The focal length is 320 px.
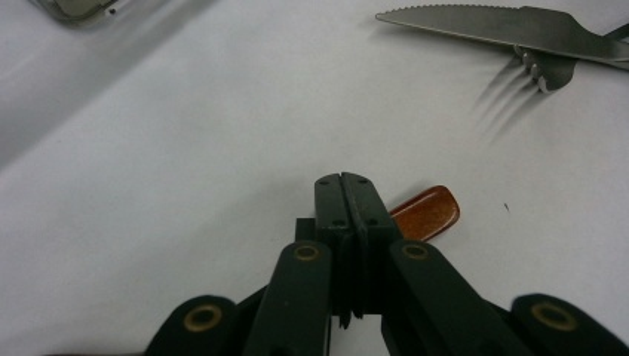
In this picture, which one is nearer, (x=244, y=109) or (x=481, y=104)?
(x=244, y=109)

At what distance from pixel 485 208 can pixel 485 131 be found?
34 mm

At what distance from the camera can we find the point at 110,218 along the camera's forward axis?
0.337 ft

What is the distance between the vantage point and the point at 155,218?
0.10 meters

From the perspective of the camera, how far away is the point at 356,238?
0.07 metres

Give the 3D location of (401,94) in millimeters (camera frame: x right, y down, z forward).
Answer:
(36, -35, 134)

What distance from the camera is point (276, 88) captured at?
124 millimetres

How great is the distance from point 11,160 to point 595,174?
8.85 inches

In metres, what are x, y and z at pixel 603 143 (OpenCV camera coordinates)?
(0.133, -0.016, 0.147)

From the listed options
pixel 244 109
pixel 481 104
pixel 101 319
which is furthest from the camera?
pixel 481 104

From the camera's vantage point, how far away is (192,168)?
0.11m

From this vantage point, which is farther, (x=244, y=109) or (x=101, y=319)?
(x=244, y=109)

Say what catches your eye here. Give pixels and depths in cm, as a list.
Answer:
- steel knife (481,25): 14.0 cm
- fork (545,71): 14.8 cm

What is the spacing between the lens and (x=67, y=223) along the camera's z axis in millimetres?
100

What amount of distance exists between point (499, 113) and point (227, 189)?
0.391 feet

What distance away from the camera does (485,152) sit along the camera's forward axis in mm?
134

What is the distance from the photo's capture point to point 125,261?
100 millimetres

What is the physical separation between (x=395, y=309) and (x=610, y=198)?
0.447ft
